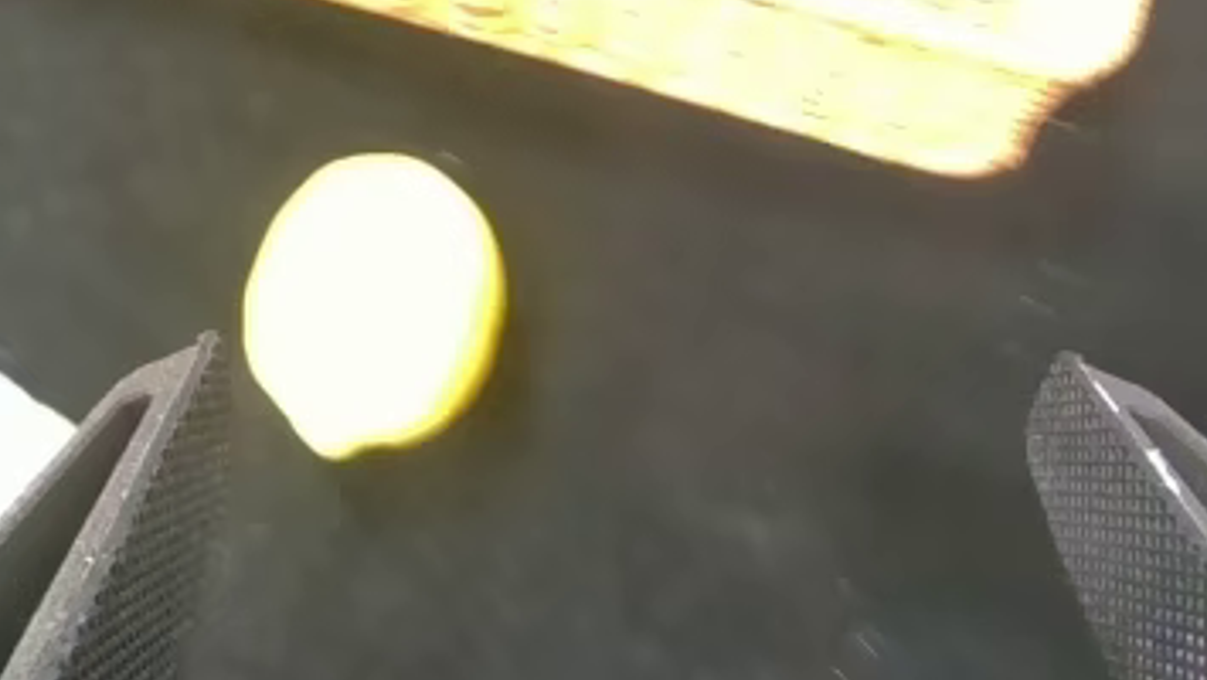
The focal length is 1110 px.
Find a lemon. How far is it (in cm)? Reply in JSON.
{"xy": [372, 311], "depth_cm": 29.3}
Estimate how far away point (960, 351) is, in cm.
34.8
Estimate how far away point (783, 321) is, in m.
0.345
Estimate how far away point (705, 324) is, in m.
0.343
